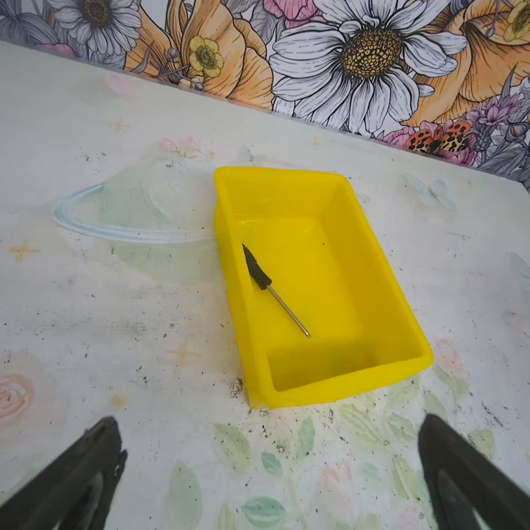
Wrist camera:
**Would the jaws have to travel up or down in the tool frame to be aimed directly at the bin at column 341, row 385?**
Down.

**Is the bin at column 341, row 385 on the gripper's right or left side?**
Right.

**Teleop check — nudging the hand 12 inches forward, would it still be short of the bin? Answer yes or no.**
No.

